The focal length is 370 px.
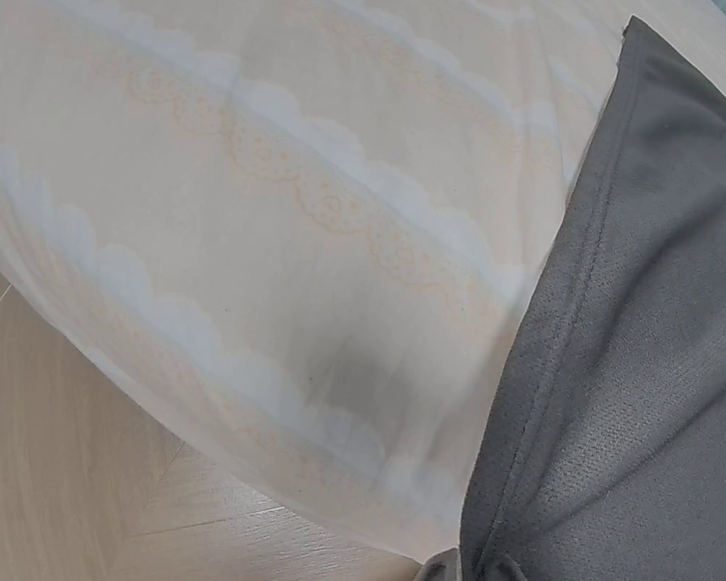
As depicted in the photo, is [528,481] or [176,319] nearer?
[528,481]

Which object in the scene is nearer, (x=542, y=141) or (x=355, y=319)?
(x=355, y=319)

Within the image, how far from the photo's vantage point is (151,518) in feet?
1.40

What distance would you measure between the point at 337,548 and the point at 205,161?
495mm

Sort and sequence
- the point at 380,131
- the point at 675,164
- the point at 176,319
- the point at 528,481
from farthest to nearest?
the point at 675,164 → the point at 380,131 → the point at 176,319 → the point at 528,481

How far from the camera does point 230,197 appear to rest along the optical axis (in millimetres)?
123

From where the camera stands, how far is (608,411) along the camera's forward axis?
108 millimetres

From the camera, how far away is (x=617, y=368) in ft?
0.38

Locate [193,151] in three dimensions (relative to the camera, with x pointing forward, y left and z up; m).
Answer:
(0.127, 0.059, 0.048)

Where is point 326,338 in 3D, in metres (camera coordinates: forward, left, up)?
(0.113, 0.011, -0.014)

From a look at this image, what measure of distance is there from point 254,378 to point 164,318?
0.04 metres

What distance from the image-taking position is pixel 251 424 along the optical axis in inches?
4.55

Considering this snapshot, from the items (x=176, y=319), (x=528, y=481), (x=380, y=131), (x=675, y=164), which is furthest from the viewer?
(x=675, y=164)

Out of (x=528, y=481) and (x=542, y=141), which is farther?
(x=542, y=141)

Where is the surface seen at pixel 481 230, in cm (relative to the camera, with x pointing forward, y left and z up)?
(13.1, -4.1, 2.2)

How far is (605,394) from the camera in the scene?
0.11 metres

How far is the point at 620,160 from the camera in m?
0.15

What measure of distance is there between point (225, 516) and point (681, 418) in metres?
0.52

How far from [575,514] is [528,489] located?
23 mm

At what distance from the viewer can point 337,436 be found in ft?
0.35

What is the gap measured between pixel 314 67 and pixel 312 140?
0.130 ft

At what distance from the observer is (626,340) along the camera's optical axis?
0.12 meters

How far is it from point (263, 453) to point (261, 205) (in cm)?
8.0
